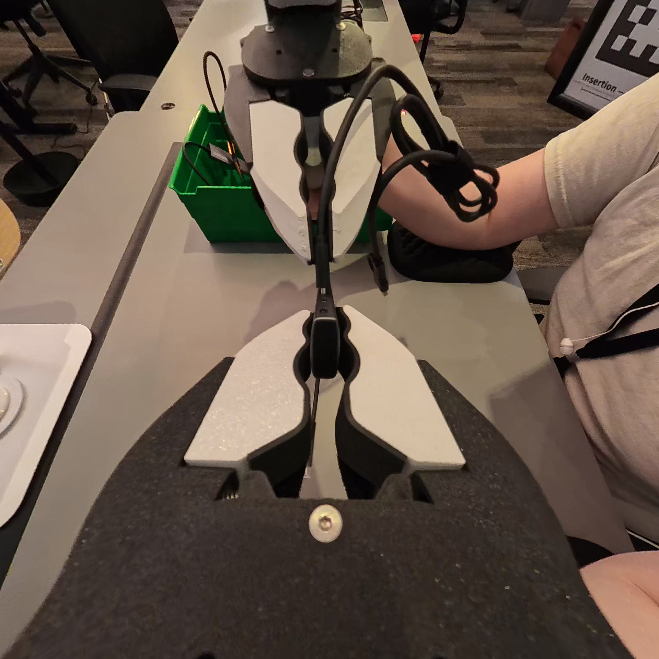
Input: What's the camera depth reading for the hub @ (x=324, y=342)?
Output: Approx. 9.4 cm
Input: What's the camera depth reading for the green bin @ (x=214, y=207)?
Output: Approx. 37.3 cm
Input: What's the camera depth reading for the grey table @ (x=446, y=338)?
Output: Approx. 36.7 cm
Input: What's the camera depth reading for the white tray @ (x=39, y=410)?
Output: Approx. 30.8 cm
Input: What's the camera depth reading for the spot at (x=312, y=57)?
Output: Approx. 15.1 cm
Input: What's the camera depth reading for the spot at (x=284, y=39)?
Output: Approx. 15.4 cm
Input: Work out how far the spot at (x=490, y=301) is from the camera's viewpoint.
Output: Approx. 39.8 cm
